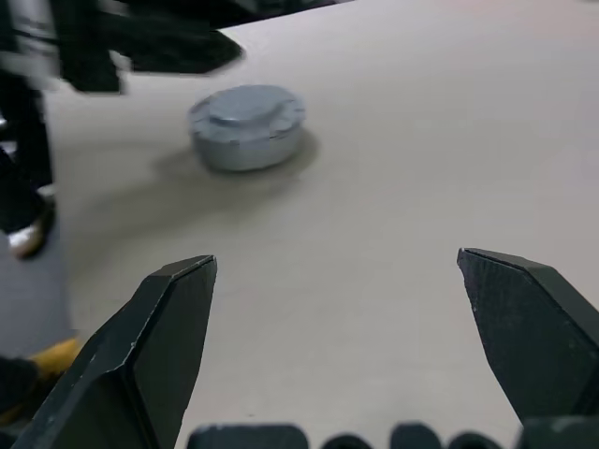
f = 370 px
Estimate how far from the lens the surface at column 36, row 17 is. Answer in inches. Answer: Approximately 7.3 inches
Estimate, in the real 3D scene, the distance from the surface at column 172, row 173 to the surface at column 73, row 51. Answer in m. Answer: Approximately 0.101 meters
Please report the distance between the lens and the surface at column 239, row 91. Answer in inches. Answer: Approximately 11.8 inches
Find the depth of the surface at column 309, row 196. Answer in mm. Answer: Approximately 250 millimeters
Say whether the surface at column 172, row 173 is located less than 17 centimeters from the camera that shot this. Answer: No
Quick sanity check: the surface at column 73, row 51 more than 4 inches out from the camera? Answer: Yes
